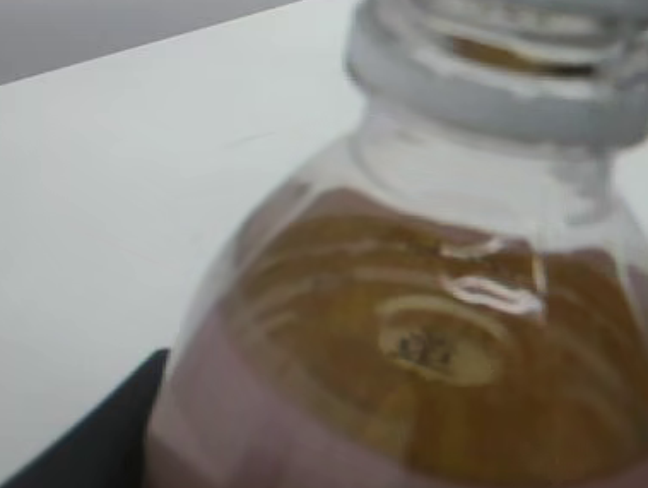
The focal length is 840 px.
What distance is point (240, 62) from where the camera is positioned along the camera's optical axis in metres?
0.60

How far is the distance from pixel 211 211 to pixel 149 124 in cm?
10.1

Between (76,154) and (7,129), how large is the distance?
0.04 metres

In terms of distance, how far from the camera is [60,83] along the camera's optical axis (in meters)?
0.53

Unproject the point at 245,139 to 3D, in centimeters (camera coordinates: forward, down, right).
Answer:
(49.9, -6.2, -4.6)

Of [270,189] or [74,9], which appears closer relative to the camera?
[270,189]

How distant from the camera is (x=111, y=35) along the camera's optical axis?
25.97 inches

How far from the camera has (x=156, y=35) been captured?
2.266ft

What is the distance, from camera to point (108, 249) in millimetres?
392

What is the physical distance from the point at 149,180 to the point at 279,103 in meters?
0.13

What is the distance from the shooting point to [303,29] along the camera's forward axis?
0.67 m

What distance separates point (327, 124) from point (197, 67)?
0.11 metres

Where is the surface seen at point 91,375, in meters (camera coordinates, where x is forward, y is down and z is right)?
(0.325, 0.047, -0.085)

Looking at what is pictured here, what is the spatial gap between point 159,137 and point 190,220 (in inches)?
3.51

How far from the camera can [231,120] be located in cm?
51.6

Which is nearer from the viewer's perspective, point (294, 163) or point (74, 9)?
point (294, 163)

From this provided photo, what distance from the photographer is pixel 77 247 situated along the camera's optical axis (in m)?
0.39

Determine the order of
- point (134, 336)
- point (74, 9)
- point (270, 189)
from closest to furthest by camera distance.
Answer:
point (134, 336)
point (270, 189)
point (74, 9)

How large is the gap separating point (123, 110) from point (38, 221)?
0.421 ft

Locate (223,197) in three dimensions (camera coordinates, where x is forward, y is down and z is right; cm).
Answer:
(44.1, -2.4, -5.2)

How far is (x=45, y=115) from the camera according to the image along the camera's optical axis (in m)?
0.49

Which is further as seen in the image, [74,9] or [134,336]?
[74,9]

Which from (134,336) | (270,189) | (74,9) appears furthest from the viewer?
(74,9)
